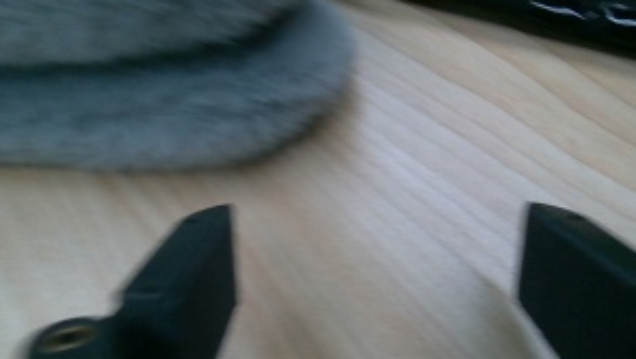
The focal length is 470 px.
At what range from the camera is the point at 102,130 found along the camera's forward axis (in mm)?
137

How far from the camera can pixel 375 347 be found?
0.110 meters

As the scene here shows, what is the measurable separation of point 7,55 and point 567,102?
0.157 metres

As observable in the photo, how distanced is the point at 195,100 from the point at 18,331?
0.249 feet

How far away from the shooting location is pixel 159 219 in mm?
135

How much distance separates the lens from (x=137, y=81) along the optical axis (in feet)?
0.442

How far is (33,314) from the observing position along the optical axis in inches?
4.88

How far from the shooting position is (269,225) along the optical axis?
13.0 cm

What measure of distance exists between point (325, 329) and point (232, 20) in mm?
83

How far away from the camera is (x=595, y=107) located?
136 mm

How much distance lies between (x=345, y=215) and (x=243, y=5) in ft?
0.200

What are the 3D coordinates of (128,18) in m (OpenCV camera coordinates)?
(-0.047, -0.040, 0.120)

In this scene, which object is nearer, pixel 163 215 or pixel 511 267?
pixel 511 267

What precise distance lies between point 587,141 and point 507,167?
0.024 metres

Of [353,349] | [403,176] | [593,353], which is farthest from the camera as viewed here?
[403,176]

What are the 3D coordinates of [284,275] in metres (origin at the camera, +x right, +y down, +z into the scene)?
(-0.009, 0.025, 0.122)

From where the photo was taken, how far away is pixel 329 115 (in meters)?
0.146

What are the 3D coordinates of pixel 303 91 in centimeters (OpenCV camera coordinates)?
(-0.4, -2.5, 13.6)

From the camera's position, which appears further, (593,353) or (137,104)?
(137,104)

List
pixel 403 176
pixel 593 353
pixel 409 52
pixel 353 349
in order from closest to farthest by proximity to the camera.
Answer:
1. pixel 593 353
2. pixel 353 349
3. pixel 403 176
4. pixel 409 52

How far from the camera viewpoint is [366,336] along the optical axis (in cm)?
11.1

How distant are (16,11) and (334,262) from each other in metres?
0.100

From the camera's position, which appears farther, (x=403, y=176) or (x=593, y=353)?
(x=403, y=176)
